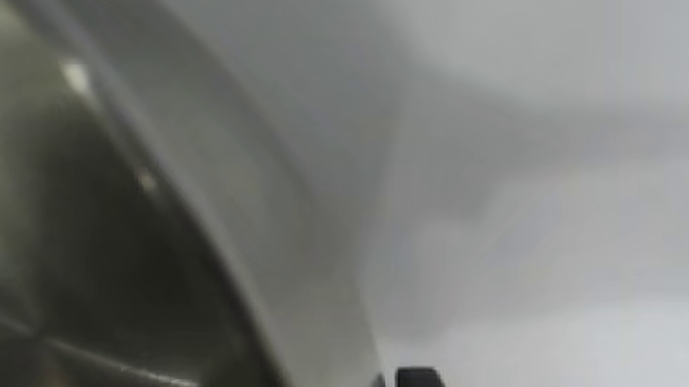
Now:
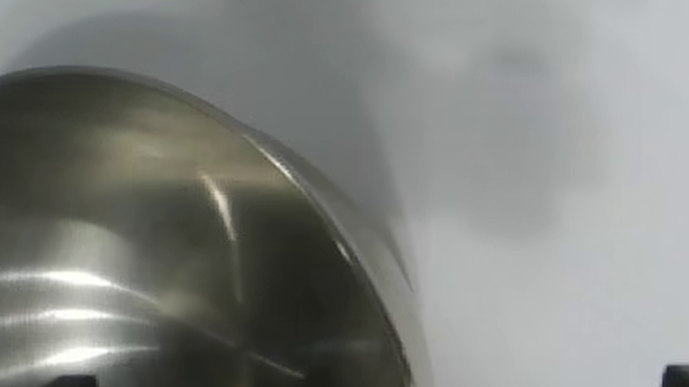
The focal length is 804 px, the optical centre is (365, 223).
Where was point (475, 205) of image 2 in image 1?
[556, 153]
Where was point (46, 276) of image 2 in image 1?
out of view
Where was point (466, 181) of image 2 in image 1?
[546, 111]
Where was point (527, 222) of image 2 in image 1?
[641, 193]
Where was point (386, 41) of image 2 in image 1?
out of view
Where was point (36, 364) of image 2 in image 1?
out of view
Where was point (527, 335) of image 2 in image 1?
[609, 375]
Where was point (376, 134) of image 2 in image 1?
[402, 11]
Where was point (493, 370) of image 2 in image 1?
out of view
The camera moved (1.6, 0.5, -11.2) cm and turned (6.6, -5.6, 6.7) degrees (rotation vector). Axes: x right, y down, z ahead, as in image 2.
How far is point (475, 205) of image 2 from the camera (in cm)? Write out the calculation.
Match in image 1: (556, 153)
Lens distortion: small
With the camera's turn undone = (556, 153) rotated by (-6.6, 5.6, -6.7) degrees = (636, 218)
Parallax in x = 636 - 475 = 161 px
Pixels from centre = 636 - 365 = 271 px
Depth = (focal length * move right - pixels from centre * move ahead) / parallax = (804 * 1.6 - 271 * (-11.2)) / 161 = (1286.4 - (-3035.2)) / 161 = 4321.6 / 161 = 26.8 cm
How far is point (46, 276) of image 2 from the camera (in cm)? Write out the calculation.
Match in image 1: out of view, so can't triangulate
Estimated depth ~ 29.1 cm
